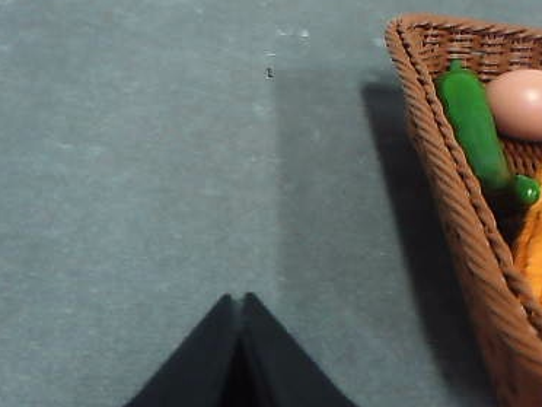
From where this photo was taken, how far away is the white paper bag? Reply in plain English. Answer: I can't see the white paper bag here.
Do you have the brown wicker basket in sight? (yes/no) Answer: yes
